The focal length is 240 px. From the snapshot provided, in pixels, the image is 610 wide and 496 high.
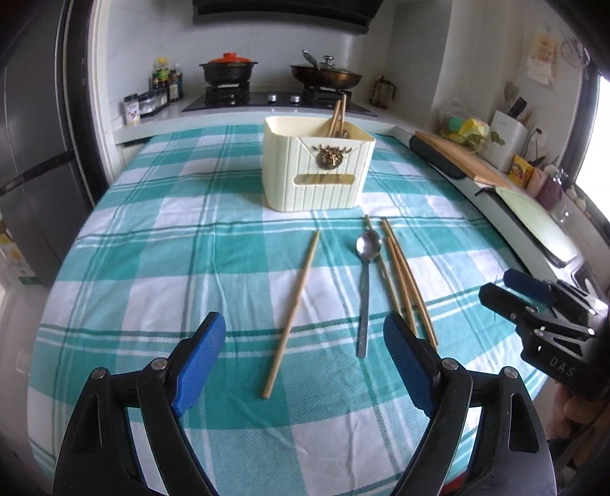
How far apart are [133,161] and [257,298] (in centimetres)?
55.8

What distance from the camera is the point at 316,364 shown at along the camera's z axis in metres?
0.207

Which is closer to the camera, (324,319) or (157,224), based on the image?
(324,319)

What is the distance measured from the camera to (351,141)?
30.2 cm

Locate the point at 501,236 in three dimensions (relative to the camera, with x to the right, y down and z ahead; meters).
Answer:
(0.477, -0.039, 0.415)

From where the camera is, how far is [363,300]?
26.4 cm

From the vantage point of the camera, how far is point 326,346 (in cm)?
22.0

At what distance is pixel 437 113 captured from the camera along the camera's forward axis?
0.794m

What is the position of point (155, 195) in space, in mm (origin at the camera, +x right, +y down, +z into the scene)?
(-276, -107, 370)

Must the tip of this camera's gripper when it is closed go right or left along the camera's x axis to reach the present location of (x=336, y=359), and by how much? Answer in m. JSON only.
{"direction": "right", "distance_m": 0.033}

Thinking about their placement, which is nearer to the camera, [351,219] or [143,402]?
[143,402]

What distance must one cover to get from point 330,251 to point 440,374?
25.5 centimetres

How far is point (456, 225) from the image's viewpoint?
41.3cm

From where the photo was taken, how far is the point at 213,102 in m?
0.734

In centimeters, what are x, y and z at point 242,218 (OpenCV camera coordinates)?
(-9.1, -5.1, 34.6)

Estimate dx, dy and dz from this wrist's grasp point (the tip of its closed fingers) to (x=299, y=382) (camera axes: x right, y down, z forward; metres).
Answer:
(-0.003, 0.083, 0.061)

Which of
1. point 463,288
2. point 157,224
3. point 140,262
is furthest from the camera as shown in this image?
point 157,224

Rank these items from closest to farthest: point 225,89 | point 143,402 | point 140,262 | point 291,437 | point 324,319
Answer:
point 143,402 → point 291,437 → point 324,319 → point 140,262 → point 225,89

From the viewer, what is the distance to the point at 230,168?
0.458m

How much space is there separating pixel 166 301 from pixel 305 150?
0.847 feet

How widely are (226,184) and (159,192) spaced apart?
0.136m

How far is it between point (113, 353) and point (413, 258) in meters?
0.410

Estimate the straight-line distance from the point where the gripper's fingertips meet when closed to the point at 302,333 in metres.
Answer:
0.109

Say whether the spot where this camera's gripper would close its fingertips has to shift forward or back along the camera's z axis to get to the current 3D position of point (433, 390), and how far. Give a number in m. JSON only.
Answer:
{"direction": "back", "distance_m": 0.068}

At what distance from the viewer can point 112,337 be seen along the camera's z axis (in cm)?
18.4

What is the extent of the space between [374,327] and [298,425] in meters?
0.132

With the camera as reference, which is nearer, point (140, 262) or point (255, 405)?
point (255, 405)
